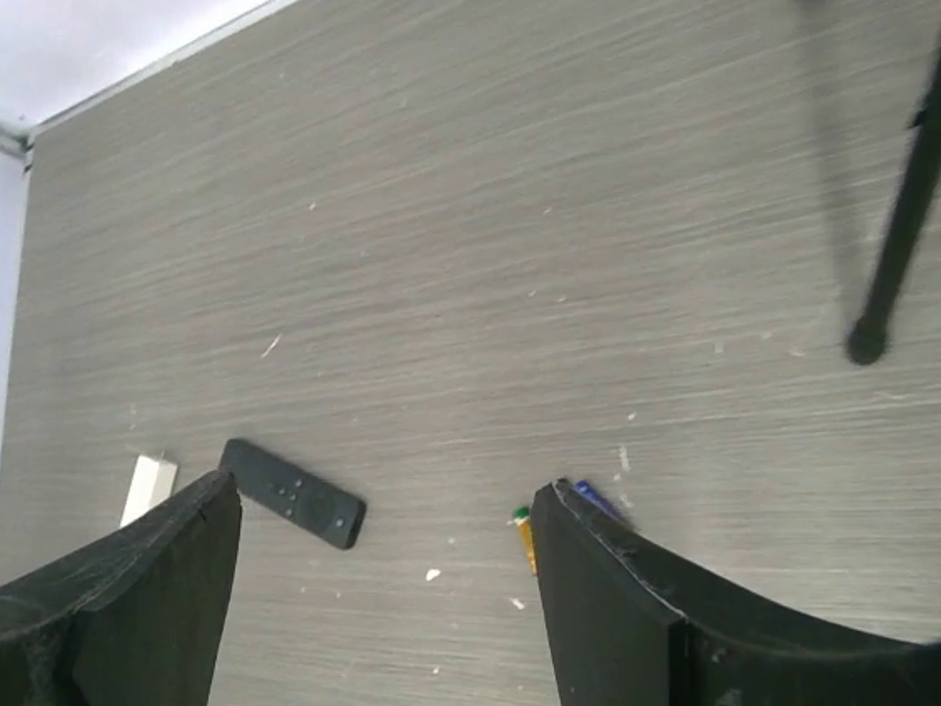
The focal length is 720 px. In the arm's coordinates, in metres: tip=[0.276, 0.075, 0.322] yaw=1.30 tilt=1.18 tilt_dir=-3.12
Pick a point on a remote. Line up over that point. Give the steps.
Remote: pixel (279, 484)
Going straight down, the gripper lands at: (712, 532)
Offset right in the image ≈ -0.318 m
Offset up in the image ≈ 0.042 m
Image right, in the arm's axes = (cos(yaw), sin(yaw)) = (cos(1.30), sin(1.30)) = (0.267, 0.964)
Image up, in the arm's axes = (-sin(yaw), cos(yaw)) = (-0.964, 0.267)
Move = offset right * image right + offset up * image up = -0.318 * (0.267, 0.964) + 0.042 * (-0.964, 0.267) = (-0.125, -0.295) m
Goal = tip + move = (0.276, 0.075) + (-0.125, -0.295) = (0.151, -0.220) m
Distance to move = sqrt((-0.125)^2 + (-0.295)^2) = 0.320 m
Lined up before the move (within 0.02 m)? 0.320 >= 0.02, so no
